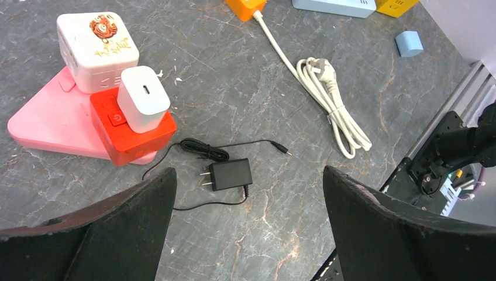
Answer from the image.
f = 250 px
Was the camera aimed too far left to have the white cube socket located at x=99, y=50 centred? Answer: no
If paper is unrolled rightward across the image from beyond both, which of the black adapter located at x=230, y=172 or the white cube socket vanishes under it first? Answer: the white cube socket
